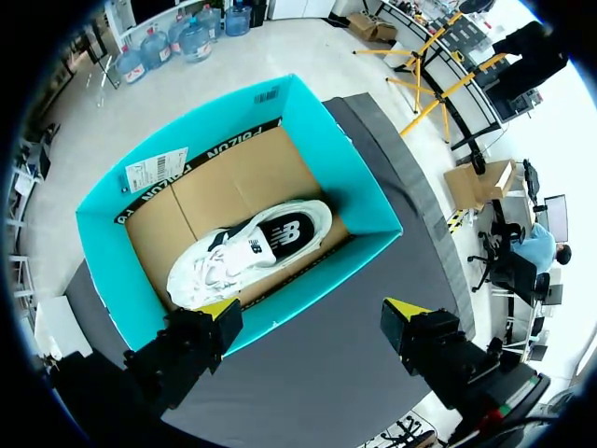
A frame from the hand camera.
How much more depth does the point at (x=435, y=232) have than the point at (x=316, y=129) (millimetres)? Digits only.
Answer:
191
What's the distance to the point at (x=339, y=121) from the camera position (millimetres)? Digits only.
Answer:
413
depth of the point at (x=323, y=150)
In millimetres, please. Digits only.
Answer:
291
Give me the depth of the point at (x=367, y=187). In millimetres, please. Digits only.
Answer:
252
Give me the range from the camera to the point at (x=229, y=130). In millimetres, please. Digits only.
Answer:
276
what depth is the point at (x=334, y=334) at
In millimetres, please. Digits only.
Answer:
365
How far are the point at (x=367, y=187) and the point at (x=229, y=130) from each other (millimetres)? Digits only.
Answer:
239
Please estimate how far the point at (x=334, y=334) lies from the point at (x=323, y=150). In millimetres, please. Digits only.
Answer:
352
